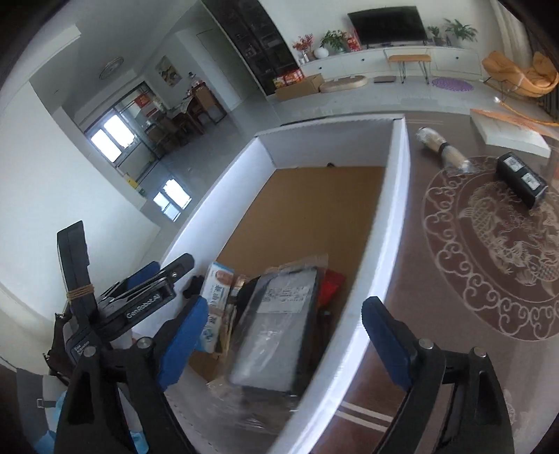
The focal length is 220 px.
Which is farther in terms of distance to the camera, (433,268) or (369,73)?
(369,73)

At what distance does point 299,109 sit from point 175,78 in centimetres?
358.4

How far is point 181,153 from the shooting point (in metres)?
3.647

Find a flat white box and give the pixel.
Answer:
(510, 134)

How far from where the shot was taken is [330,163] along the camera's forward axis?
1.341 ft

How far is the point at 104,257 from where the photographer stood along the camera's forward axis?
1526mm

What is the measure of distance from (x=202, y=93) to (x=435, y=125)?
14.574 ft

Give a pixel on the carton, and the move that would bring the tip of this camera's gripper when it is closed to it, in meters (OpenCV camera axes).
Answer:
(218, 290), offset (-0.100, 0.041, 0.187)

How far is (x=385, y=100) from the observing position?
5.098 feet

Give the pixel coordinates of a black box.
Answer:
(522, 182)

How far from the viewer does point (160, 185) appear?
3.040m

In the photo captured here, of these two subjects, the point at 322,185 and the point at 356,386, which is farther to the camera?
the point at 322,185

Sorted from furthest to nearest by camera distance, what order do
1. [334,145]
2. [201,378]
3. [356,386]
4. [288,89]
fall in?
[288,89]
[334,145]
[201,378]
[356,386]

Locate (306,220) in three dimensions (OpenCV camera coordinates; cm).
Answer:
(4.0, -3.2, 35.9)

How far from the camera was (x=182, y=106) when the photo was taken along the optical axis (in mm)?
3341

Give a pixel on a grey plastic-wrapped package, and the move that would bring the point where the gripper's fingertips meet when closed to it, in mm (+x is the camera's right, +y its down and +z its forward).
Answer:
(275, 324), offset (-9, 56, 91)

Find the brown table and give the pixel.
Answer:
[454, 279]

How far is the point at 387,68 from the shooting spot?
177.6 cm

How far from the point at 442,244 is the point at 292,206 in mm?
266

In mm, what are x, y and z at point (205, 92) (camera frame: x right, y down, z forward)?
(-1559, -2957, 3379)

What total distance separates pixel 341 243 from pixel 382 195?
0.400ft

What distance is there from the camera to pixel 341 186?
0.370 m
